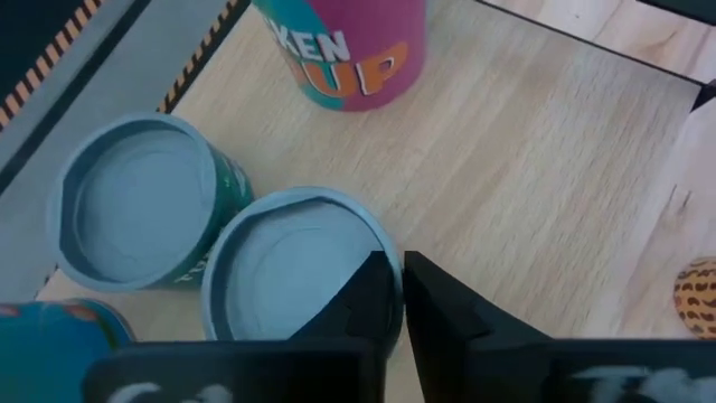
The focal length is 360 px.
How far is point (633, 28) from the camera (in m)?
0.30
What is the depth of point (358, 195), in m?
0.15
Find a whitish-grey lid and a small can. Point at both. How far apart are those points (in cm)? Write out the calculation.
Whitish-grey lid: pixel (132, 197), depth ≈ 13.0 cm
Small can: pixel (58, 335), depth ≈ 12.1 cm
Gap across the image ≈ 5.0 cm
Depth gap = 13.0 - 12.1 = 0.9 cm
Straight-line distance = √(gap across the image² + depth gap²) = √(5.0² + 0.9²) = 5.1 cm
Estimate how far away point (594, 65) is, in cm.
14.6
